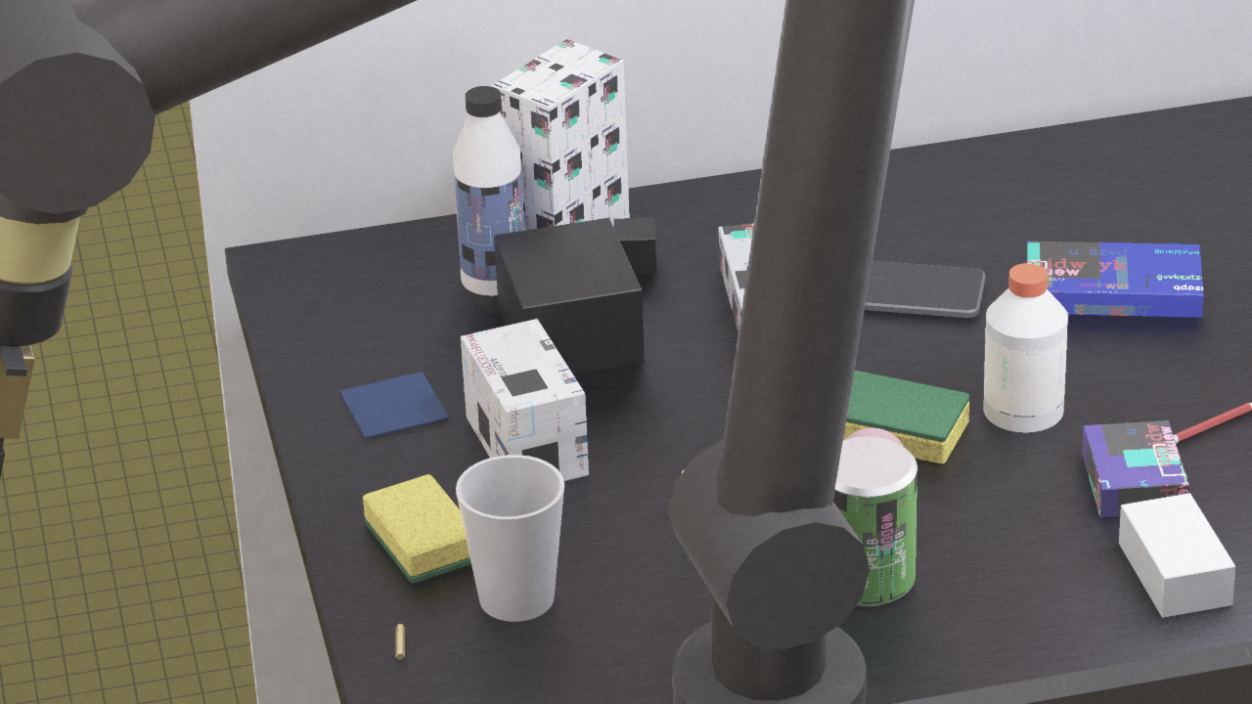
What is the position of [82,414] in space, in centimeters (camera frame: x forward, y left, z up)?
(465.2, 68.7, -7.9)

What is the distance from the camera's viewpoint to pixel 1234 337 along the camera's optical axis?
304.7cm

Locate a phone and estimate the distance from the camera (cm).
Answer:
(924,289), 310.7 cm

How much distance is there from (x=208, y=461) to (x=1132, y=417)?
72.84 inches

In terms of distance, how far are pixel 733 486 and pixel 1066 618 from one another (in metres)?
0.345

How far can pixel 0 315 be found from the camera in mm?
2232

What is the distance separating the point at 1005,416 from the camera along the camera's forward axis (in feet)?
9.654

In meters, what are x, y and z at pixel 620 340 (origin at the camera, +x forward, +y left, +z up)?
(3.025, 0.004, 0.009)

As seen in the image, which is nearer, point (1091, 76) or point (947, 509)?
point (947, 509)

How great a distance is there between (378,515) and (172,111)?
8.285ft

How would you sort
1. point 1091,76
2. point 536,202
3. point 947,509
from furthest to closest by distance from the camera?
point 1091,76 → point 536,202 → point 947,509

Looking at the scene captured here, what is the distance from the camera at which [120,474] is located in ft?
14.898

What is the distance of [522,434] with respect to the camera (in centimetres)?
287.0

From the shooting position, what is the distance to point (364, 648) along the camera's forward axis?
2.742 m

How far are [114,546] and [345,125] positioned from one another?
130.4 cm

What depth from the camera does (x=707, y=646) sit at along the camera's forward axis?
2676mm

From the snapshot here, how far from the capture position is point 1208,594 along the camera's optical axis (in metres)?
2.741

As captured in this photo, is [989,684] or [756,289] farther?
[989,684]
